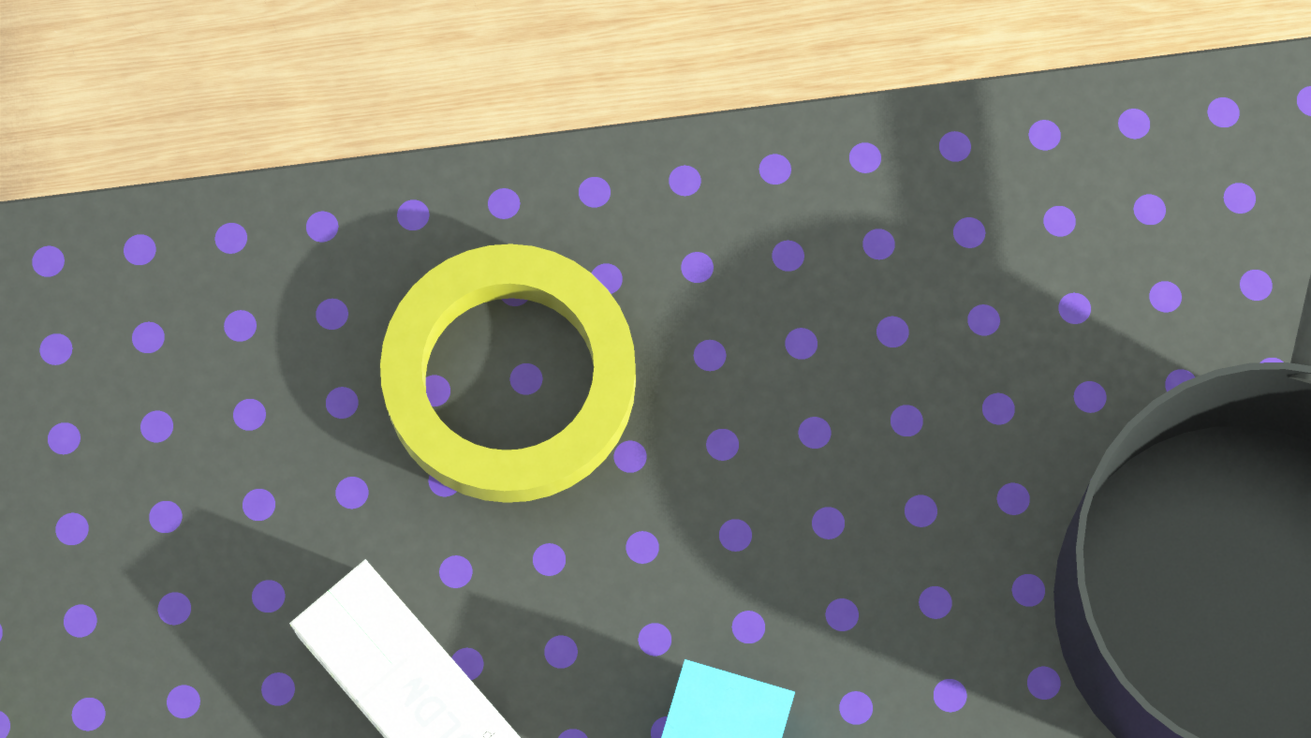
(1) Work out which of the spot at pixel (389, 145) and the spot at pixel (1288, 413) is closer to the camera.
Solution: spot at pixel (1288, 413)
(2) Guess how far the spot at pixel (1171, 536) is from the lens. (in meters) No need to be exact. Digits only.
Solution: 1.4
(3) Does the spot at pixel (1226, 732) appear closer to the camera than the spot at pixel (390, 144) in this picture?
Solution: yes
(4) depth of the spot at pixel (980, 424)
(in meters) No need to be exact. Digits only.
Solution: 1.4
